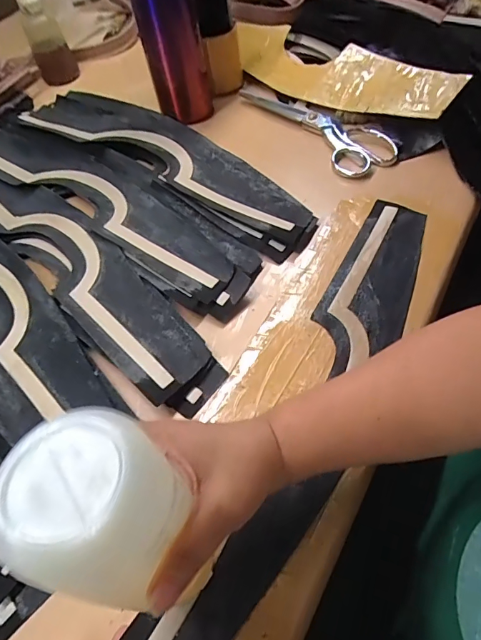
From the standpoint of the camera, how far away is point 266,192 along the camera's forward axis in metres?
0.49

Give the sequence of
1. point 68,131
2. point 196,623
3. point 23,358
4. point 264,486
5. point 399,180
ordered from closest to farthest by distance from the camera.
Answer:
point 264,486 → point 196,623 → point 23,358 → point 399,180 → point 68,131

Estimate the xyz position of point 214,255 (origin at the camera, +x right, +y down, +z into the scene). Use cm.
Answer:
(-2.5, -6.4, 44.2)

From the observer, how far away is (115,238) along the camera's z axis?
469 mm

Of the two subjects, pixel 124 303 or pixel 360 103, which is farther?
pixel 360 103

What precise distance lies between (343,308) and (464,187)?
0.670ft

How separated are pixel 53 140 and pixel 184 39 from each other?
205 mm

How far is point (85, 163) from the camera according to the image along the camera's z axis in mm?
547

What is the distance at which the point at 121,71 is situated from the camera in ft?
2.60

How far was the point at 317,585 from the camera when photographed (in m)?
0.28

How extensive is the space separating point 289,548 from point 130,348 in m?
0.21

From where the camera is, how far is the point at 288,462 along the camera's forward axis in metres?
0.24

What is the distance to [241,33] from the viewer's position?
1.996ft

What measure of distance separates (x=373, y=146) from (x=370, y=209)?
10.9 centimetres

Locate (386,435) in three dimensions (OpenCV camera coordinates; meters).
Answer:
(0.085, 0.067, 0.247)

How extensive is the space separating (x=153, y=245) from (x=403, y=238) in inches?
10.08

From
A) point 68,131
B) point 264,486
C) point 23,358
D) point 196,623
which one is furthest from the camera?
point 68,131

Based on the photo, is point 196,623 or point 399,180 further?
point 399,180

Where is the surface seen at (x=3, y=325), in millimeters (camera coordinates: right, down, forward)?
(-222, 6, 425)

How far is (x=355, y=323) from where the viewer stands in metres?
0.39

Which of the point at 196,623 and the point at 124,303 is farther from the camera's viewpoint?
the point at 124,303

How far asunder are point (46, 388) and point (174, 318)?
12.2 centimetres

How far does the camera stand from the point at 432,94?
1.594 feet
